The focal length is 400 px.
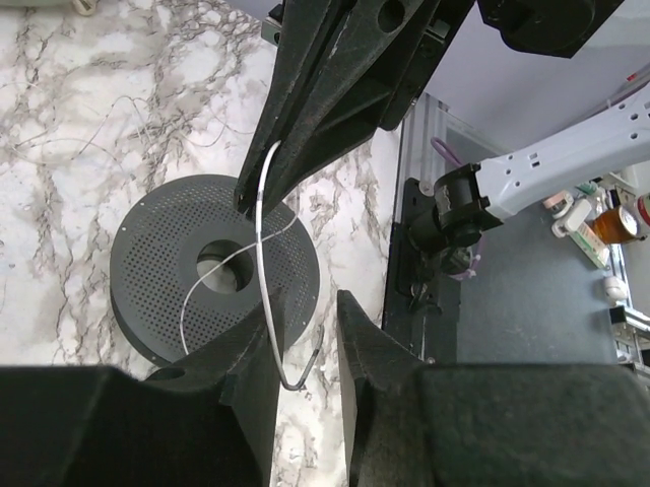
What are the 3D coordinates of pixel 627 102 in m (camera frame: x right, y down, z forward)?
(0.286, -0.139, 0.376)

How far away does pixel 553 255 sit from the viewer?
0.750 metres

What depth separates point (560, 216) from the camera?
2.577ft

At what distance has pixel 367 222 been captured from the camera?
22.55 inches

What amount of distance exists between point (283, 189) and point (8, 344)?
1.110 ft

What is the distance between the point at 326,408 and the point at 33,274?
1.065ft

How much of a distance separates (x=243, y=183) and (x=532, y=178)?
0.387 metres

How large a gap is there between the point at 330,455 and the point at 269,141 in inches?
15.57

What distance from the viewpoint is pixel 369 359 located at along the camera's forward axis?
83mm

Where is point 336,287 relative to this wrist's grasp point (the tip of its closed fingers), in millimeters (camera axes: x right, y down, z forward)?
(17, 31, 362)

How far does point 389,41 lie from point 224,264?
1.196ft

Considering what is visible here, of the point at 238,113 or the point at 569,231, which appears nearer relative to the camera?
the point at 238,113

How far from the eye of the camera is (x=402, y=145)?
2.188 feet

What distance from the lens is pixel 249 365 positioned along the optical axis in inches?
3.47

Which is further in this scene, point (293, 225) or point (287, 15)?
point (293, 225)

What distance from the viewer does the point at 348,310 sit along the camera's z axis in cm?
12.0

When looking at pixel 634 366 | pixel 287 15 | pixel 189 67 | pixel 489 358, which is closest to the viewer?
pixel 287 15

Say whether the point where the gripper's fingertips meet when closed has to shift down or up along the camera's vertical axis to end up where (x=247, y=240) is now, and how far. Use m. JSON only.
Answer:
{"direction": "up", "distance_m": 0.026}

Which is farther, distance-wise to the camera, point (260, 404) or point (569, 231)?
point (569, 231)

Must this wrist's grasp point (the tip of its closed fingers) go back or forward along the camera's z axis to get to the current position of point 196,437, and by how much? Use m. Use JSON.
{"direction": "back", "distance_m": 0.094}

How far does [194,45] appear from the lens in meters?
0.546

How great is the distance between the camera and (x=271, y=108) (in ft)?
0.439

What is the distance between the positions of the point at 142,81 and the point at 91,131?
9.8 cm

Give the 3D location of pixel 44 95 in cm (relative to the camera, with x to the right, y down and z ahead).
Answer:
(-30.9, -16.6, 42.8)

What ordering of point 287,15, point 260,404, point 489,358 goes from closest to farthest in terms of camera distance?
point 260,404, point 287,15, point 489,358

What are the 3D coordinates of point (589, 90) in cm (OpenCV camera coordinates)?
(44.4, -26.9, 66.9)

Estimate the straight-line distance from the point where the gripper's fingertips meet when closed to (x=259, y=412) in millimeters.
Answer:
54
